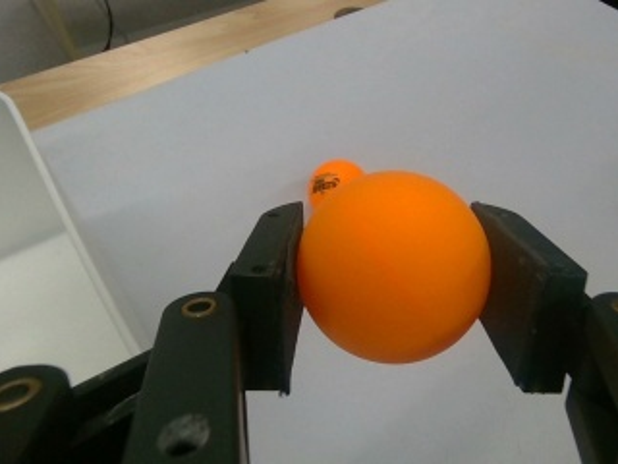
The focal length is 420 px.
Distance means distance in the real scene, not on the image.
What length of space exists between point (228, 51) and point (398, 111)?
19.3 cm

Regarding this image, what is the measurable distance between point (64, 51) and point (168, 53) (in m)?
1.321

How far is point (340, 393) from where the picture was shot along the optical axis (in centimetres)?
21.9

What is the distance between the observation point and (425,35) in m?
0.412

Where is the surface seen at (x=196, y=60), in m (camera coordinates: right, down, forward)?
(-0.109, -0.167, 0.418)

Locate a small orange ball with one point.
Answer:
(335, 178)

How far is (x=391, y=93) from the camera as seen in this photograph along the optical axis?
0.359 meters

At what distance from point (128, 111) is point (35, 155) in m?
0.177

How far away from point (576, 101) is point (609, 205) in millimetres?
120

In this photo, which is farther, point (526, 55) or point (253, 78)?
point (526, 55)

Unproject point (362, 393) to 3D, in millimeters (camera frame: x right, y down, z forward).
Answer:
(28, 85, 219)

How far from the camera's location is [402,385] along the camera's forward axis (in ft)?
0.725

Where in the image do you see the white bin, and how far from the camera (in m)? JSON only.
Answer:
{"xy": [0, 240], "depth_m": 0.257}

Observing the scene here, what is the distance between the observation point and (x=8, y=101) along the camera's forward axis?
0.662 ft

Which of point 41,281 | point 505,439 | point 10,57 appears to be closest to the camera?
point 505,439

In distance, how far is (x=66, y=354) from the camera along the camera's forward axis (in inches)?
9.08

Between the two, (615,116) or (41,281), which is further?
(615,116)

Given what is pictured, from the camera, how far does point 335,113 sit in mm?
345

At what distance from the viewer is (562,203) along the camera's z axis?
0.954ft
